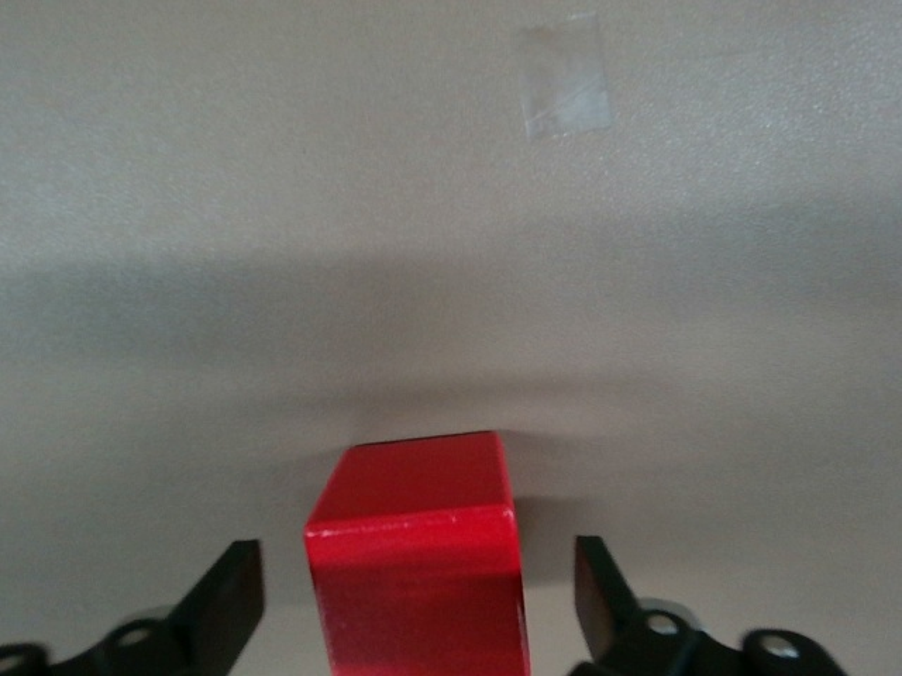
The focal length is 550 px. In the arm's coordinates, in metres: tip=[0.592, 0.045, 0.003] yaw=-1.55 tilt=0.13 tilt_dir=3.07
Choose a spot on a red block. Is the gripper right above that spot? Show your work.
Red block: at (419, 564)
Going straight down, the gripper lands at: (421, 550)
Offset right in the picture ≈ 0.002 m
Offset up in the picture ≈ 0.020 m (as if seen from straight overhead; perspective puts the point's pixel below the landing spot)
Picture right, in the arm's axes = (cos(yaw), sin(yaw)) = (cos(-1.55), sin(-1.55)) = (0.021, -1.000)
Picture up, in the arm's axes = (-sin(yaw), cos(yaw)) = (1.000, 0.021)
Move = offset right · picture right + offset up · picture up = 0.002 · (0.021, -1.000) + 0.020 · (1.000, 0.021) = (0.020, -0.002) m
New position = tip + move = (0.592, 0.045) + (0.020, -0.002) = (0.612, 0.043) m
Distance to move = √(0.020² + (-0.002)²) = 0.02010 m
Lined up (within 0.02 m)? 0.02010 ≥ 0.02, so no
